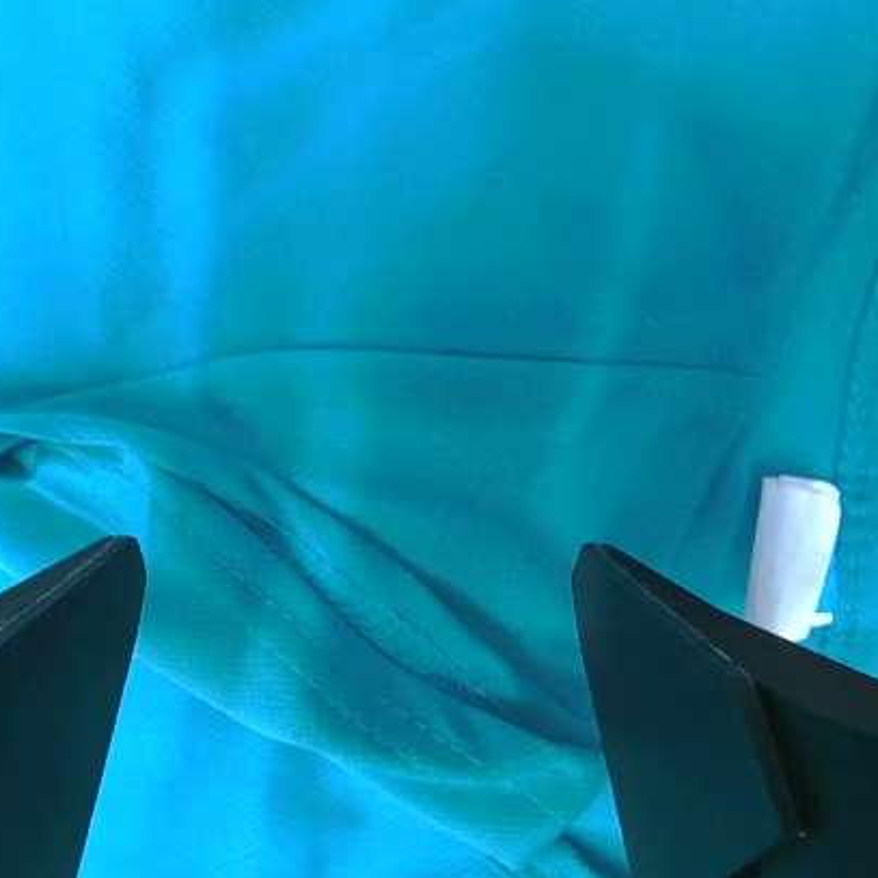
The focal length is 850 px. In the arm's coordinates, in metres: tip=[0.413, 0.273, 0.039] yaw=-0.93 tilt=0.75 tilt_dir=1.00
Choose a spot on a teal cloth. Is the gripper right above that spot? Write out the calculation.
Teal cloth: pixel (367, 281)
Where the gripper would land: (372, 549)
Error right in the picture: about -0.001 m
Error up in the picture: about 0.049 m
Picture right, in the arm's axes = (cos(yaw), sin(yaw)) = (cos(-0.93), sin(-0.93)) = (0.598, -0.802)
Picture up, in the arm's axes = (-sin(yaw), cos(yaw)) = (0.802, 0.598)
Move = error right * picture right + error up * picture up = -0.001 * (0.598, -0.802) + 0.049 * (0.802, 0.598) = (0.039, 0.030) m
Target = tip + move = (0.413, 0.273) + (0.039, 0.030) = (0.452, 0.303) m
Length of the move = sqrt(0.039^2 + 0.030^2) = 0.049 m
Lined up (within 0.02 m)? 0.049 >= 0.02, so no
